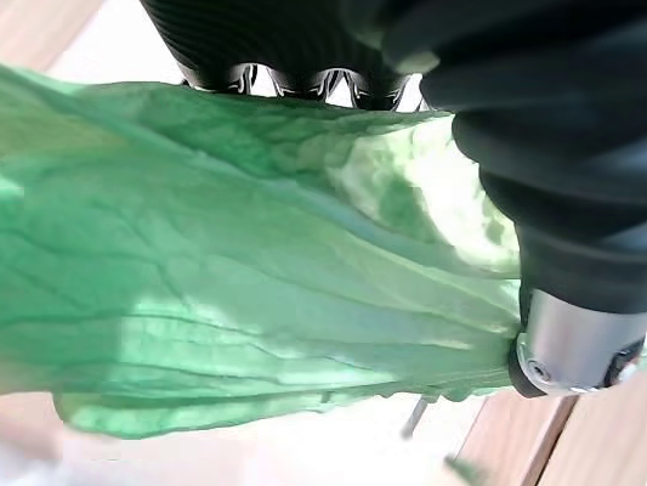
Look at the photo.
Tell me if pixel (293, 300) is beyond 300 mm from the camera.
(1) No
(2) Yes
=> (1) No
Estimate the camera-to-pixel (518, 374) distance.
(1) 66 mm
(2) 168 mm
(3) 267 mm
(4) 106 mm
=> (4) 106 mm
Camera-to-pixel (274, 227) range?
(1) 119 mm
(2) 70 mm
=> (1) 119 mm
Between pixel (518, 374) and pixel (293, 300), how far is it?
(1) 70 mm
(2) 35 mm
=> (1) 70 mm
